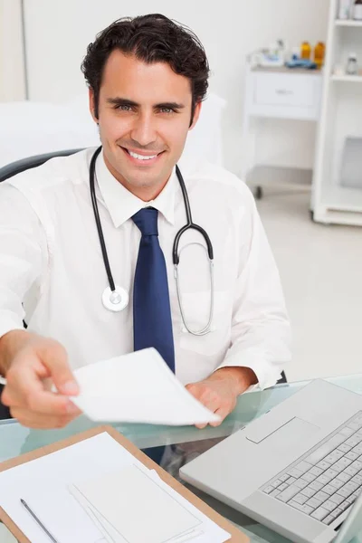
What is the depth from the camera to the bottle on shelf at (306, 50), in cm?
408.6
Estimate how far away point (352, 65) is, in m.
3.852
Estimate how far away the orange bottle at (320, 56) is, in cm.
407.8
